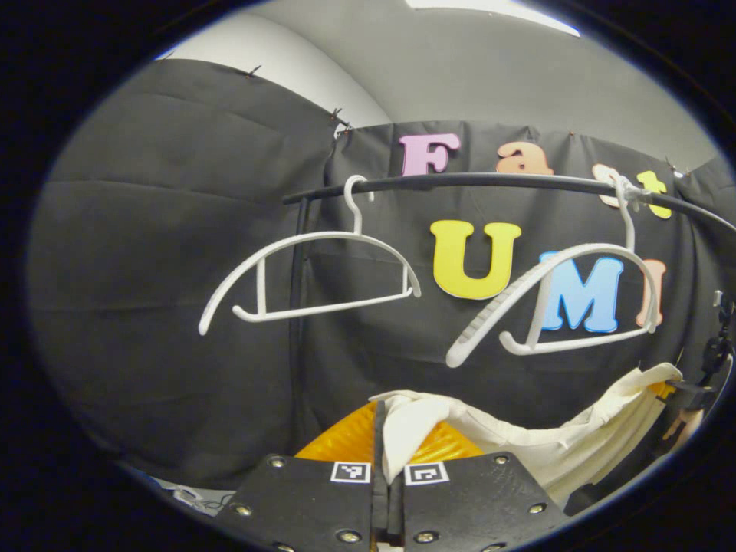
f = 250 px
For this image, determine the depth of the point at [445, 150]. Answer in inches.
36.5
Which sits in front relative to the camera, the point at [282, 110] or the point at [218, 330]?
point at [218, 330]
Which is closer to the camera if you compare the point at [540, 128] and the point at [353, 438]?
point at [353, 438]
What is the true 3D distance from the point at [445, 150] to the point at [215, 135]? Answer in inches.
38.2
What's the depth of the point at [215, 135] in this frame? Answer in inches.
25.2
